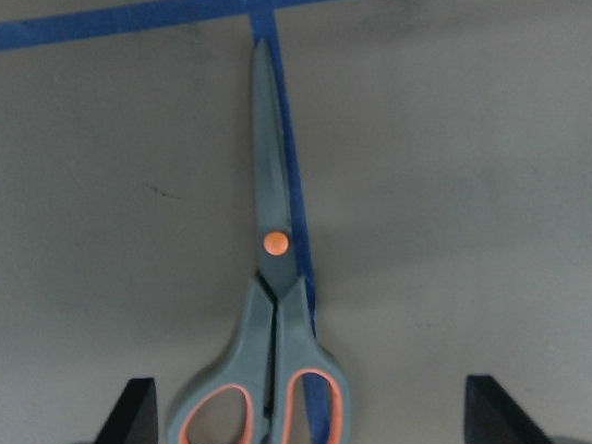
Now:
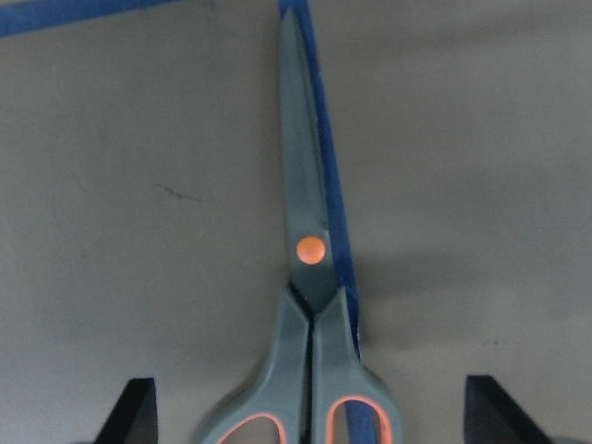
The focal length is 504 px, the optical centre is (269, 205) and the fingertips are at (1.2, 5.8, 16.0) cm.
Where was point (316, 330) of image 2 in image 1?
[279, 312]
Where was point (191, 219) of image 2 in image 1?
[173, 215]
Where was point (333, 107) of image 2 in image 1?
[296, 123]
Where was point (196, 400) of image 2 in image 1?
[174, 373]
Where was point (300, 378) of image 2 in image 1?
[265, 354]
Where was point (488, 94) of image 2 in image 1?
[424, 116]
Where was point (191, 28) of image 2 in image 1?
[177, 51]
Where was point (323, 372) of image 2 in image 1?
[285, 349]
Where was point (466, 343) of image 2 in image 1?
[403, 322]
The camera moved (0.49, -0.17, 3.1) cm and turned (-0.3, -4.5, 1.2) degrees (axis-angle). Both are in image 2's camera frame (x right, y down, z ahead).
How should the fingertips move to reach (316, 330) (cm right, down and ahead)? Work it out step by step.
In image 1: (279, 312)
Lens distortion: small
Corrected for the turn = (279, 312) rotated by (0.3, 4.5, -1.2) degrees = (321, 309)
Parallax in y = 309 − 330 = -21 px
Pixels from centre = 309 − 205 = 104 px
Depth = (focal length × move down − pixels from centre × move ahead) ÷ parallax = (504 × (-0.17) − 104 × 3.1) ÷ (-21) = (-85.68 − 322.4) ÷ (-21) = -408.08 ÷ (-21) = 19.4 cm
Right of the camera = (x − centre x) × depth ÷ focal length = (316 − 269) × 19.4 ÷ 504 = 1.8 cm
Down from the camera = (y − centre y) × depth ÷ focal length = (330 − 205) × 19.4 ÷ 504 = 4.8 cm
Offset = (right, down, depth) − fingertips = (1.8, 4.8, 19.4) − (1.2, 5.8, 16.0) = (0.6, -1.0, 3.4) cm
Between the fingers? no
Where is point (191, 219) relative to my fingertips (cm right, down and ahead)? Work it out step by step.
In image 1: (173, 215)
Lens distortion: small
Corrected for the turn = (173, 215) rotated by (0.3, 4.5, -1.2) degrees = (214, 214)
Parallax in x = 214 − 191 = 23 px
Pixels from centre = 214 − 269 = -55 px
Depth = (focal length × move right − pixels from centre × move ahead) ÷ parallax = (504 × 0.49 − (-55) × 3.1) ÷ 23 = (246.96 − (-170.5)) ÷ 23 = 417.46 ÷ 23 = 18.2 cm
Right of the camera = (x − centre x) × depth ÷ focal length = (191 − 269) × 18.2 ÷ 504 = -2.8 cm
Down from the camera = (y − centre y) × depth ÷ focal length = (219 − 205) × 18.2 ÷ 504 = 0.5 cm
Offset = (right, down, depth) − fingertips = (-2.8, 0.5, 18.2) − (1.2, 5.8, 16.0) = (-4.0, -5.3, 2.2) cm
Between the fingers? no
